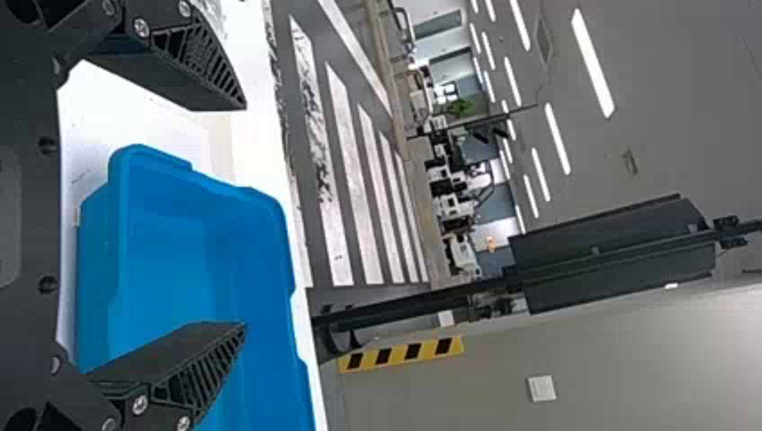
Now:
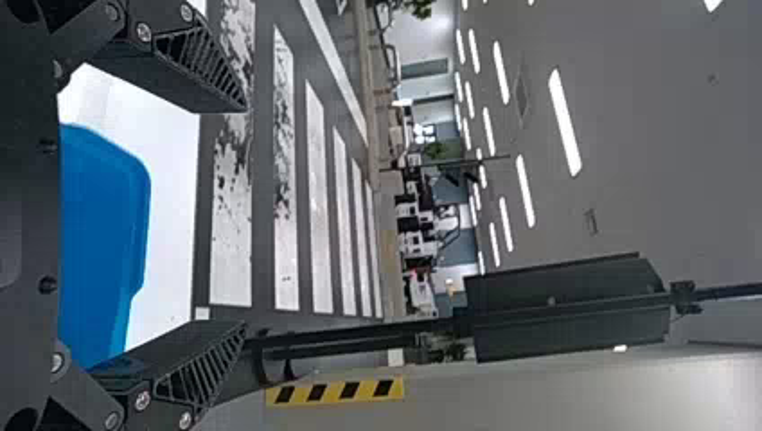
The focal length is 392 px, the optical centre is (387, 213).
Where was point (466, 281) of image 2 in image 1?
[510, 240]
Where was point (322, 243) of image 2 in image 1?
[364, 219]
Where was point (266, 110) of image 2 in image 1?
[296, 101]
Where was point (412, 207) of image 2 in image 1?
[443, 170]
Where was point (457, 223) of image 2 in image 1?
[490, 180]
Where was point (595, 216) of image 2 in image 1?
[633, 156]
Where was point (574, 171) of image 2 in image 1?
[607, 113]
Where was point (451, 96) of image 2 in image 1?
[469, 49]
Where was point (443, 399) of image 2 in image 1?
[500, 350]
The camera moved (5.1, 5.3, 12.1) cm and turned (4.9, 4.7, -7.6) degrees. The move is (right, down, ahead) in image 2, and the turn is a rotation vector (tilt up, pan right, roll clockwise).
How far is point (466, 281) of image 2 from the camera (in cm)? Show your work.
Same point in image 1: (510, 240)
Lens distortion: small
Without the rotation = (510, 240) rotated by (-4.9, -4.7, 7.6) degrees = (470, 287)
Disparity in y = 287 - 281 = 6 px, too small to triangulate
Estimated depth: about 157.7 cm
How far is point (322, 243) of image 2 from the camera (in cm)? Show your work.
Same point in image 1: (364, 219)
Lens distortion: small
Without the rotation = (364, 219) rotated by (-4.9, -4.7, 7.6) degrees = (329, 247)
Disparity in x = 329 - 322 = 7 px, too small to triangulate
Estimated depth: about 369.9 cm
